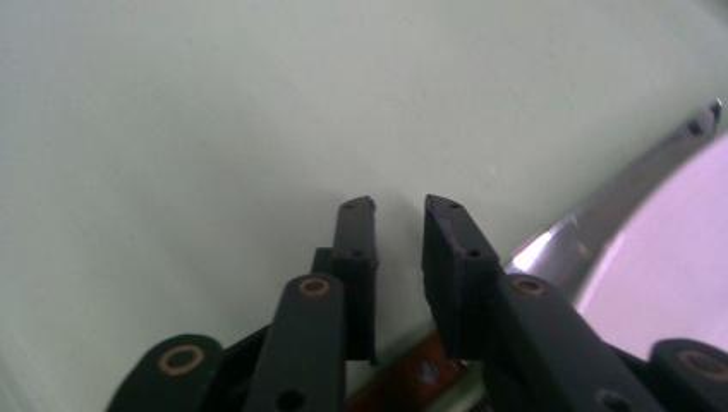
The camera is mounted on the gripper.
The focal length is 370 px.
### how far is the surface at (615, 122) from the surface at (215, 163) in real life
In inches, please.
Around 5.3 in.

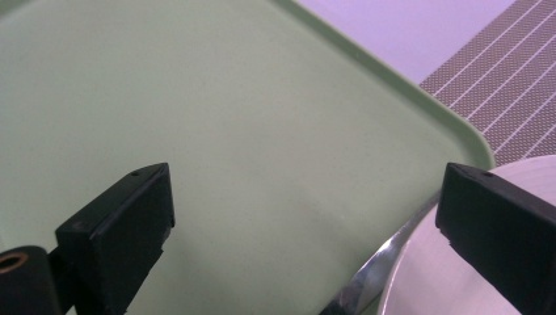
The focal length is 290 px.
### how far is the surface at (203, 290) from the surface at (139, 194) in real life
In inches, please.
Around 4.2 in.

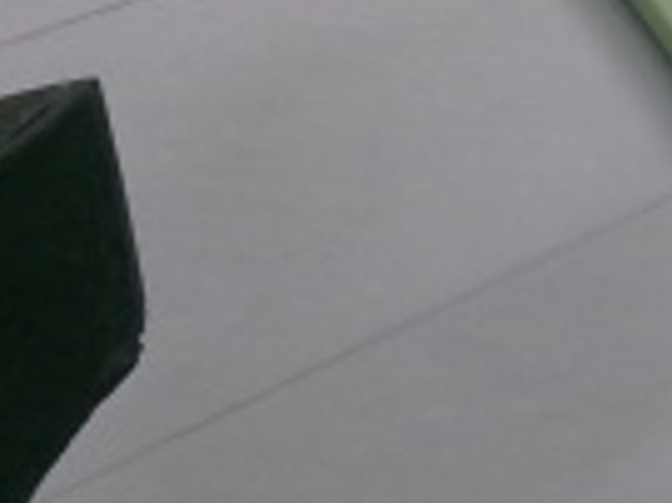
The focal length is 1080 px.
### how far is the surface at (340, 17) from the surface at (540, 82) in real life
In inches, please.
Around 1.8 in.

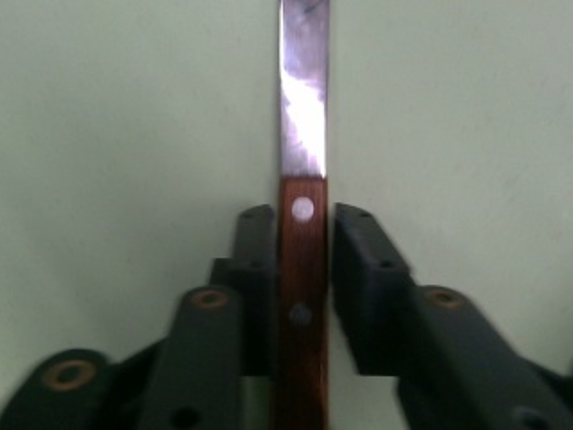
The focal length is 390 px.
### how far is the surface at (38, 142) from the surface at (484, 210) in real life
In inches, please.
Around 5.6 in.

